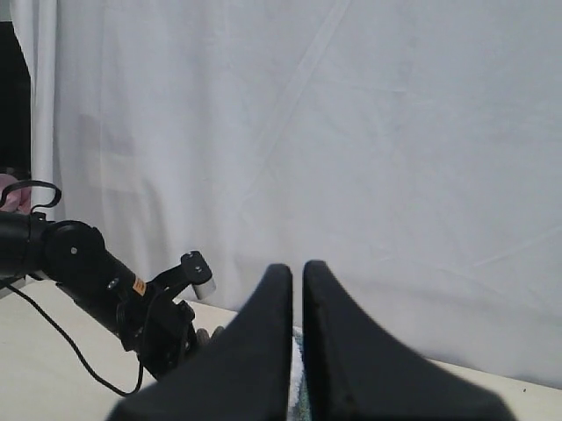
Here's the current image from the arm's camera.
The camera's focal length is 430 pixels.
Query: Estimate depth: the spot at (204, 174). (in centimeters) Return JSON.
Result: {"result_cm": 80.0}
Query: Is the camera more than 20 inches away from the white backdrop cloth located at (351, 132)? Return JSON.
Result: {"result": true}
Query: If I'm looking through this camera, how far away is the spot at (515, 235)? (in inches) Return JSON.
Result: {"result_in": 25.7}
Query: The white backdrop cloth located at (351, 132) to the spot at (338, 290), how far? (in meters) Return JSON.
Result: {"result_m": 0.621}
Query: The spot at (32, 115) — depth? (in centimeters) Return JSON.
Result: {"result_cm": 83.2}
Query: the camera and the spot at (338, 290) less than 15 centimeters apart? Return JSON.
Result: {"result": true}
